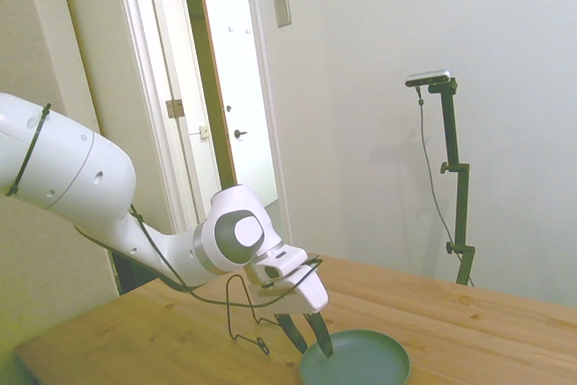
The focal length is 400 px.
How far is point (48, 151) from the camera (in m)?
0.421
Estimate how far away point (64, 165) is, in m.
0.432
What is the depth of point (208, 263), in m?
0.614
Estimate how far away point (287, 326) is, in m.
0.768
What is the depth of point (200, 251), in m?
0.612
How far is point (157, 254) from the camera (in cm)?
63.0
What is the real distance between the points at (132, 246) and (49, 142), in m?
0.217
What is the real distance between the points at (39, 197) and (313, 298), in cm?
41.2
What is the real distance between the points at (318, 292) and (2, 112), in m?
0.487
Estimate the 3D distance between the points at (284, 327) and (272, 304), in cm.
5.9
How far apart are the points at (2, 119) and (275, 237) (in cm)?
43.4
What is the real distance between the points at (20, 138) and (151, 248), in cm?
26.5
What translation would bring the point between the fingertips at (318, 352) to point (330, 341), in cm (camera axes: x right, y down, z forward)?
2.0, -3.5, -3.9
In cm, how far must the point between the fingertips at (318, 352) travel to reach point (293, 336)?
5.8
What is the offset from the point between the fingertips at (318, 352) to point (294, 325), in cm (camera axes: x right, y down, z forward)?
-4.6, -4.1, 3.2
